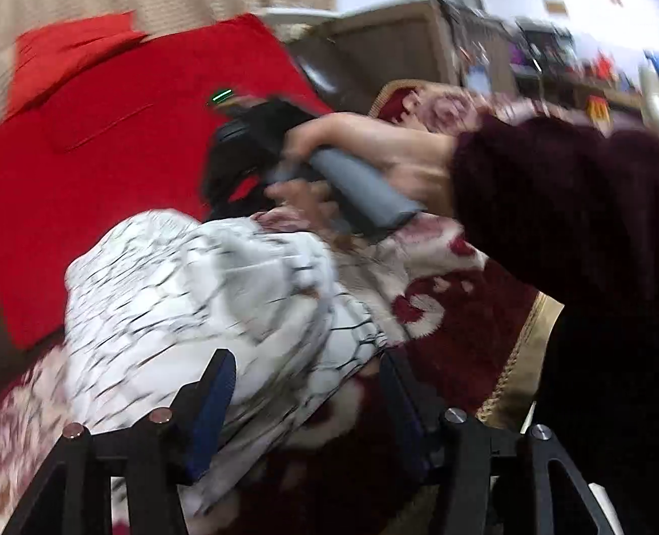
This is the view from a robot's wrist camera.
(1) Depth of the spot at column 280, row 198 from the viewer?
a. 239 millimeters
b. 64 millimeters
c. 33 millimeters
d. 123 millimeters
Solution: a
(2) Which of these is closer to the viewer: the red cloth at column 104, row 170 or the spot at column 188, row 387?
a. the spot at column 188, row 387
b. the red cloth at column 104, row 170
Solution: a
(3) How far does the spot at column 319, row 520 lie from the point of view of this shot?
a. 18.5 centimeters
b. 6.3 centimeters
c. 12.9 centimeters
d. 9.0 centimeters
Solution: c
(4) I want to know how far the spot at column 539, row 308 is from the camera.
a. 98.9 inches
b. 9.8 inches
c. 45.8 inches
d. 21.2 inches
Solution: b
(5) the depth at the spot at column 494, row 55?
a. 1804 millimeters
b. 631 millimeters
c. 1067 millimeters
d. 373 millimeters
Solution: c
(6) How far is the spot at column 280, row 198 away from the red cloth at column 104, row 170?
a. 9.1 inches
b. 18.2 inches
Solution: b
